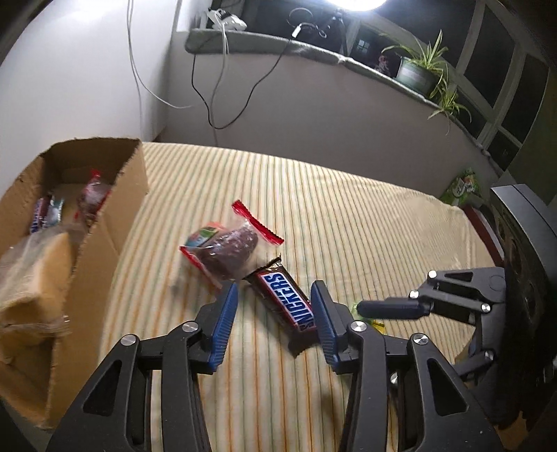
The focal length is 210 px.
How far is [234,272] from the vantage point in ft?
0.496

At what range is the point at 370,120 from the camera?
1.809 ft

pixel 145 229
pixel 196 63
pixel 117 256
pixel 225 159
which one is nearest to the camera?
pixel 117 256

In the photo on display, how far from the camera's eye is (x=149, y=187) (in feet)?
0.696

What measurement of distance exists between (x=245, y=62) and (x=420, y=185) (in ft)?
2.636

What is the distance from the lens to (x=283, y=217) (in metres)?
0.230

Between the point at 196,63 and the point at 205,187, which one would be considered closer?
the point at 205,187

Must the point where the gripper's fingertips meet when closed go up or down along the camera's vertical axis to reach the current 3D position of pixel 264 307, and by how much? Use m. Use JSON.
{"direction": "down", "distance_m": 0.025}

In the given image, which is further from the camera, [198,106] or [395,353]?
[198,106]

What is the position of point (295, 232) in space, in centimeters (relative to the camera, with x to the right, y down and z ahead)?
(2.2, 0.2, 22.0)

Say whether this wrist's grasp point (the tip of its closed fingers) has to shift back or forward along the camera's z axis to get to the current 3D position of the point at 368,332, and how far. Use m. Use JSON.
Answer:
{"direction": "back", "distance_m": 0.061}

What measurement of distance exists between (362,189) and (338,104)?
0.375m

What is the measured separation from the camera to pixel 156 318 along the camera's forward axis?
131 mm

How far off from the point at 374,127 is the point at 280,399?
0.711 meters

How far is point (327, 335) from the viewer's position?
0.078 meters

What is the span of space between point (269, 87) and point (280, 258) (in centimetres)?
51.8

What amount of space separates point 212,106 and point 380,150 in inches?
21.96

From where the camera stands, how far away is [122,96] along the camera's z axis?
0.916 feet

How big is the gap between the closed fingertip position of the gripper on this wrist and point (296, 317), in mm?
34

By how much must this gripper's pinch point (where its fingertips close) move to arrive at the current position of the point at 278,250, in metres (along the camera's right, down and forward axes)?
(0.005, -0.016, 0.070)

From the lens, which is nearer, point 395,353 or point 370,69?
point 395,353

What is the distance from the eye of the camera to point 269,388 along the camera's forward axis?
11.8 centimetres

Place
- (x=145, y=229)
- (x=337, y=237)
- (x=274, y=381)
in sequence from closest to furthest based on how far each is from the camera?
(x=274, y=381) → (x=145, y=229) → (x=337, y=237)

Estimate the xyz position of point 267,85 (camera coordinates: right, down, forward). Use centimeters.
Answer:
(-1.9, -39.5, 48.4)

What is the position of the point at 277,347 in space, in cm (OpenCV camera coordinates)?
(0.2, 8.6, 14.1)

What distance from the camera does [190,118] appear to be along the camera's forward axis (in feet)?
1.766

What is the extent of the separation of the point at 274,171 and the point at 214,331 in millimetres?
238
